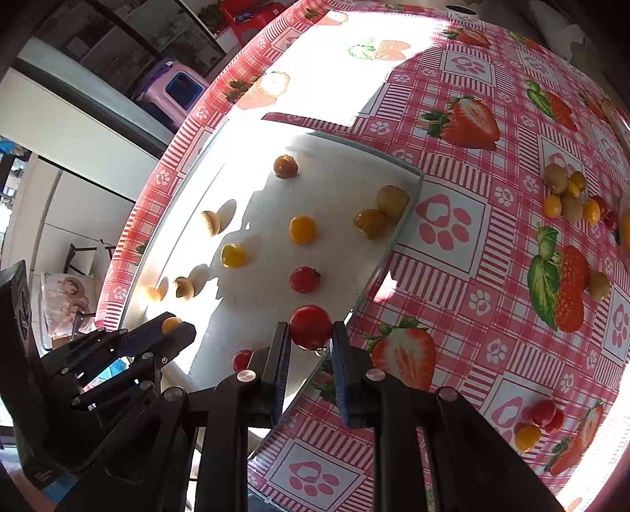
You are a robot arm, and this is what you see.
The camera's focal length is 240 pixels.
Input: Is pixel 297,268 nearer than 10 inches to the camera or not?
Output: Yes.
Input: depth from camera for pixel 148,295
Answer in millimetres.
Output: 226 millimetres.
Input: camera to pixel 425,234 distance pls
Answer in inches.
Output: Roughly 6.6 inches.
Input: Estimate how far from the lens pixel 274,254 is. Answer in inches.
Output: Approximately 7.9 inches.
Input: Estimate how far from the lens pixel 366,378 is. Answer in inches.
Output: The camera is 3.0 inches from pixel 366,378.
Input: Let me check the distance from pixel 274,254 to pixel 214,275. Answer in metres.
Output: Approximately 0.066 metres.
